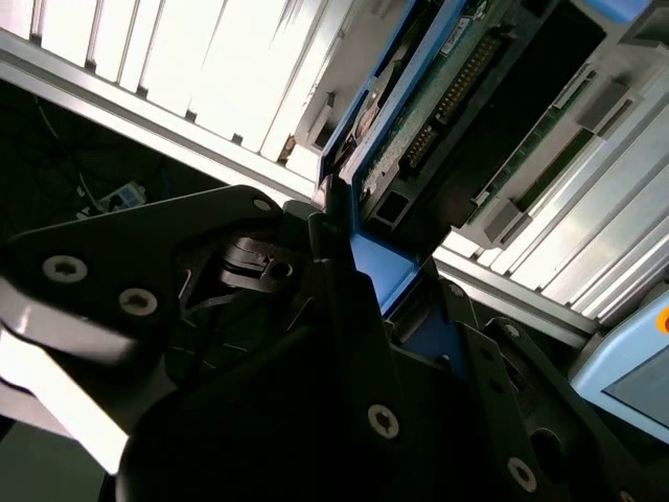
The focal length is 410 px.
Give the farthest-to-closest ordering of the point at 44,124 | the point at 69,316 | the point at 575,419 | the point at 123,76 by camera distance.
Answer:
the point at 44,124 > the point at 123,76 > the point at 575,419 > the point at 69,316

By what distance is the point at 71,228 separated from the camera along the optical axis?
74 millimetres

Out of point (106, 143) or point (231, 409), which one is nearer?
point (231, 409)

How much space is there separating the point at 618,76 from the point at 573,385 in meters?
0.304

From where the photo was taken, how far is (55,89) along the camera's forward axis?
0.315 m

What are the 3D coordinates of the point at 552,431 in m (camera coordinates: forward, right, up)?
(0.095, 0.051, -0.042)

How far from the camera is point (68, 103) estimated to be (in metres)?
0.321

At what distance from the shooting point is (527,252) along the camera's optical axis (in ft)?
1.267

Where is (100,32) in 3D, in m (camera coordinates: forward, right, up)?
(0.298, -0.169, 0.158)

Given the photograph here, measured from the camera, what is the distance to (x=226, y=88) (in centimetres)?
31.7

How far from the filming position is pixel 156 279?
0.073 metres

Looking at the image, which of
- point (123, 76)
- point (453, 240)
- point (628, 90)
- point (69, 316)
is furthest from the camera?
point (453, 240)

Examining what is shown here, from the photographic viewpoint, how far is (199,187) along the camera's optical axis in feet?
4.112

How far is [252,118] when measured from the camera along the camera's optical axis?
32.9cm

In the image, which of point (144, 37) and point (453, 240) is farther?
point (453, 240)

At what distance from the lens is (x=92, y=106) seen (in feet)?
1.053

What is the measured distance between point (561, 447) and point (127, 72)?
351 millimetres

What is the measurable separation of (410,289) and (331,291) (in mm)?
52

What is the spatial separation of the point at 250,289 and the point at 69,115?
4.346ft

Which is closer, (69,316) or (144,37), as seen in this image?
(69,316)

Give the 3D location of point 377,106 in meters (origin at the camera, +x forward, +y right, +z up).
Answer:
(0.185, 0.020, 0.064)

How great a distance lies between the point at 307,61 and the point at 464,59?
221 millimetres

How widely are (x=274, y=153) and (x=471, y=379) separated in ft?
0.944
